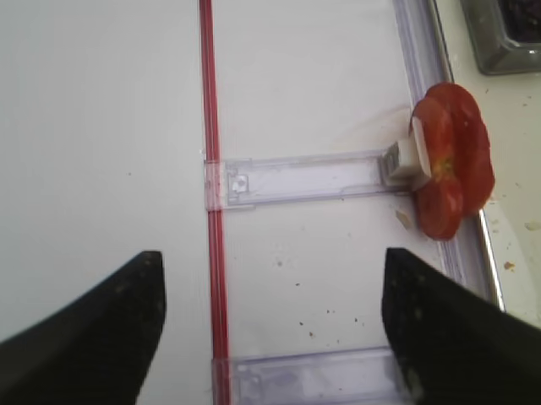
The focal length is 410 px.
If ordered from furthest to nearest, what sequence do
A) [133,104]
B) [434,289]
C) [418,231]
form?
[133,104]
[418,231]
[434,289]

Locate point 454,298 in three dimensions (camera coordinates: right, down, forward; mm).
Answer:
(38, 24, 87)

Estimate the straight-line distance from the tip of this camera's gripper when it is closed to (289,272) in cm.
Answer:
17.8

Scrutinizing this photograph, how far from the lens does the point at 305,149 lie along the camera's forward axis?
1.046 feet

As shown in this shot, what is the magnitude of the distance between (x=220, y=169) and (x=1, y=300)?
0.585 feet

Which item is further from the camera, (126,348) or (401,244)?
(401,244)

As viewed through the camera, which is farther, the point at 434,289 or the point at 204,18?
the point at 204,18

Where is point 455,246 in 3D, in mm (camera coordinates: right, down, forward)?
(131, 46, 297)

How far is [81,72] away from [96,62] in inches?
0.58

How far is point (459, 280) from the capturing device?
11.50 inches

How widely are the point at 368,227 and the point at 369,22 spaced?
0.173 m

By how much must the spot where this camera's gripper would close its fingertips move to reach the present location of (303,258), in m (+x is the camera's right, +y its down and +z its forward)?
(0.022, 0.027, 0.177)

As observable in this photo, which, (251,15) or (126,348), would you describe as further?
(251,15)

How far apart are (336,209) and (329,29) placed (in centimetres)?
15.3

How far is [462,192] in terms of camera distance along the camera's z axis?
0.251 metres

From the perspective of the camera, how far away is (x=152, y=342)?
4.32 inches

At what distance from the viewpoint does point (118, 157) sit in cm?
31.9

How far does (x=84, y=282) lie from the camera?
295 mm

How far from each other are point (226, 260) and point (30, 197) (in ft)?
0.508

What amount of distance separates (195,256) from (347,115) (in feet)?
0.519

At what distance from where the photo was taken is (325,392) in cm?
27.6

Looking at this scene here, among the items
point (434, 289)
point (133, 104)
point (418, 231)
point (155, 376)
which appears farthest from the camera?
point (133, 104)

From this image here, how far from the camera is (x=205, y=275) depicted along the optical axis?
0.295 meters

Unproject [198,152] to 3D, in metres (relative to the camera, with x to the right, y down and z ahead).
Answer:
(-0.056, -0.024, 0.319)

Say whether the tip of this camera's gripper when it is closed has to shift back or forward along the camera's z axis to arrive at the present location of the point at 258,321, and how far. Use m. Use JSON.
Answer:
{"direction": "forward", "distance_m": 0.166}

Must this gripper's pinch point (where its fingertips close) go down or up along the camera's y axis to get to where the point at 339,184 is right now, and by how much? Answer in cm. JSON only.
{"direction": "up", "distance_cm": 2.7}

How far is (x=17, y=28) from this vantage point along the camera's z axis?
0.351 metres
